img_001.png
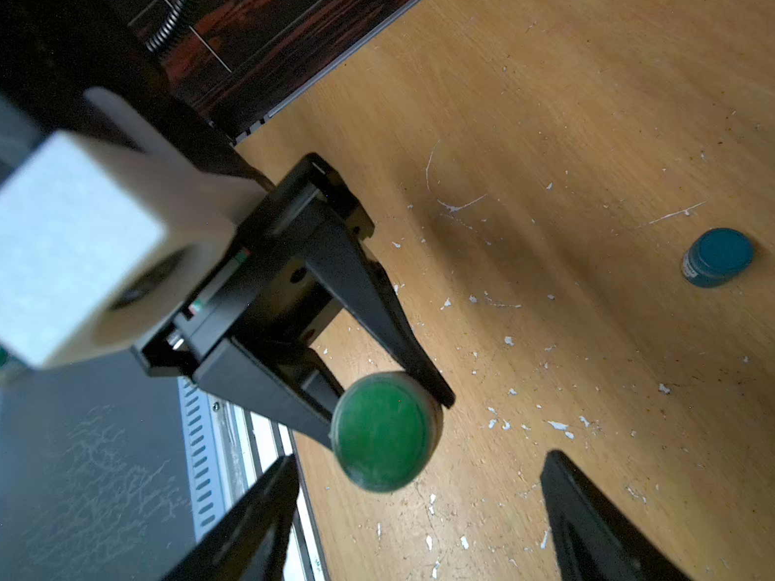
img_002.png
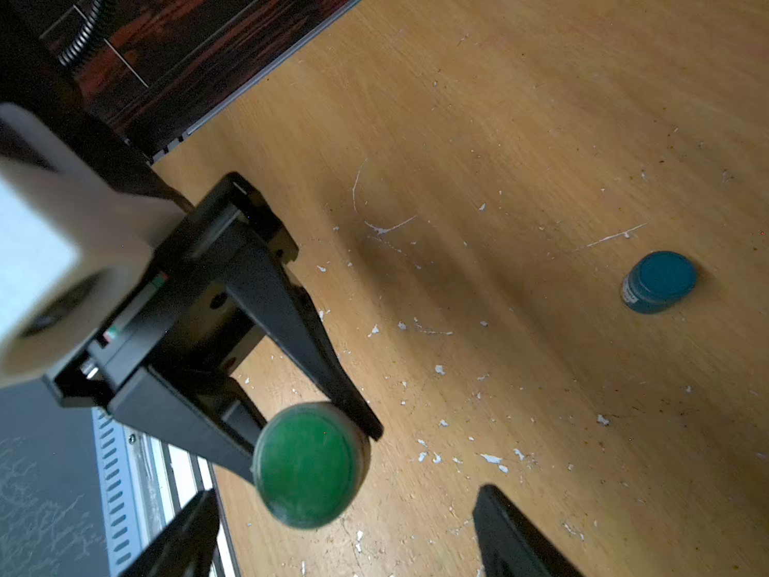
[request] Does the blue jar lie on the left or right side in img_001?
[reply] right
